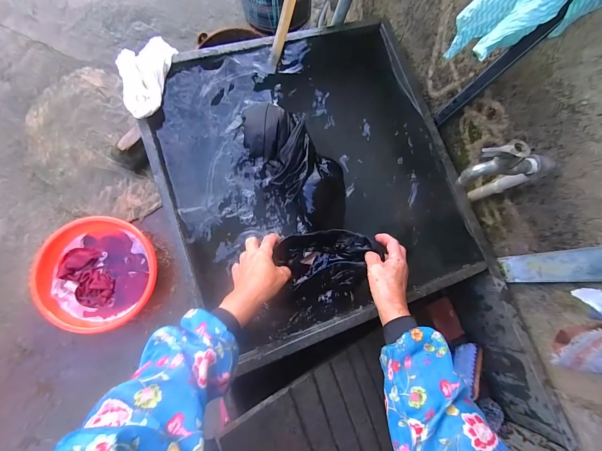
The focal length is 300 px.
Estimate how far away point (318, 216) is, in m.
0.504
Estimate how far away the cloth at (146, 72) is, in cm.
53.1
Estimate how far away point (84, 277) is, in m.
1.021
